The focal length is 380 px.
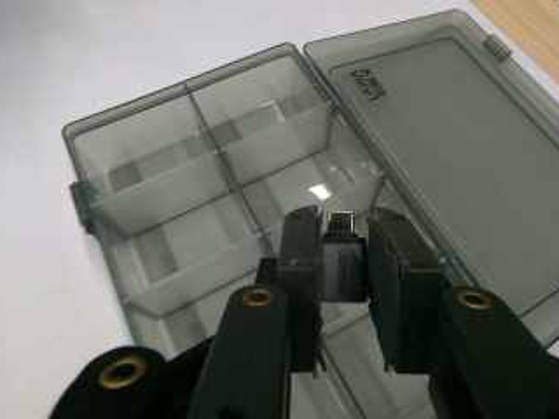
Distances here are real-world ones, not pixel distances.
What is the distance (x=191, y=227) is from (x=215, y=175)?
3.5 cm

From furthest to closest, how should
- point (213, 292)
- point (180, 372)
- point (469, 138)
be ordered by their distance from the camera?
1. point (469, 138)
2. point (213, 292)
3. point (180, 372)

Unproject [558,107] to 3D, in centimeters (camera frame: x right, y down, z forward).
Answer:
(17.4, -6.4, 22.4)

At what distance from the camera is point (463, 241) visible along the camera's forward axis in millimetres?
198

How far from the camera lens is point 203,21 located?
282mm

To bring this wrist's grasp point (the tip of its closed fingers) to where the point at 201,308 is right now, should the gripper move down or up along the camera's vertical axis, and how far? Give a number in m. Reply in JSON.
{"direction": "down", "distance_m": 0.043}

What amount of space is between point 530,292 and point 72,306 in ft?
0.766

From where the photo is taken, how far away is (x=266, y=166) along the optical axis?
0.215 metres

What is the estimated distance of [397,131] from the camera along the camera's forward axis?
22.7 cm

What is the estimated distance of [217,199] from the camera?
21.9cm

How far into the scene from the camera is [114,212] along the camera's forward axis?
0.186 meters

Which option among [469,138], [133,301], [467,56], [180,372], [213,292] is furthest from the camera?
[467,56]

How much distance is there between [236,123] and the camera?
0.241m

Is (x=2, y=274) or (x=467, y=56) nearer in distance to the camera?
(x=2, y=274)

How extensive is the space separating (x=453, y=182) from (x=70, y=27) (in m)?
0.287

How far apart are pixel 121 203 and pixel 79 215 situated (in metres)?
0.019

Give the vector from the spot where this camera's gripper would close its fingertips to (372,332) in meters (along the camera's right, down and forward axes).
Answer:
(0.030, 0.054, 0.073)

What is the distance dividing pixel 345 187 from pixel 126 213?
0.117 m

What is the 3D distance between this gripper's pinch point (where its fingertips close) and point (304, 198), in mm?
107

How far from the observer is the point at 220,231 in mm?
211

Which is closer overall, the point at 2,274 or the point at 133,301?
the point at 133,301

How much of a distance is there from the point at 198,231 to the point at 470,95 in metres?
0.192

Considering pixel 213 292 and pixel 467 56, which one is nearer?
pixel 213 292

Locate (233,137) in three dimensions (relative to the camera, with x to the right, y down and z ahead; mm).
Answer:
(-28, -45, 237)

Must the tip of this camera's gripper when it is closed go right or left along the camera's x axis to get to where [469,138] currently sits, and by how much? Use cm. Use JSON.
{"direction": "right", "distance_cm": 10.0}

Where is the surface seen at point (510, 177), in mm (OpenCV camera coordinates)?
(136, -19, 213)

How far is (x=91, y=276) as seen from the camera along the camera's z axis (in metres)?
0.206
